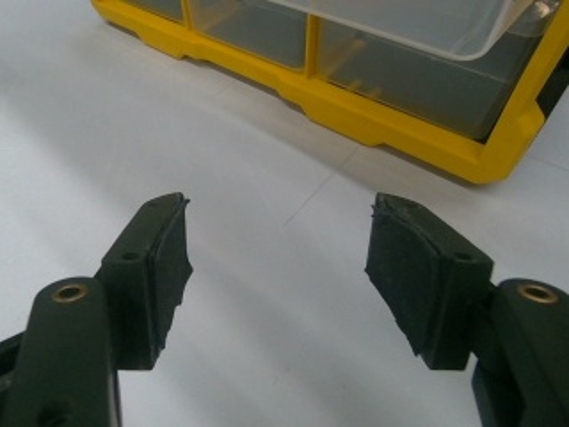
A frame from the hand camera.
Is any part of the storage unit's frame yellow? Yes, the storage unit has a yellow frame.
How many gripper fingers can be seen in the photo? Two
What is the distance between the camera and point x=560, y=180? Approximately 245 millimetres.
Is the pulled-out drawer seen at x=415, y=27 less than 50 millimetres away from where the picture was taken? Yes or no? No.
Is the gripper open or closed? Open
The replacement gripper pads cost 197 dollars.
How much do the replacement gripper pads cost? 197 dollars
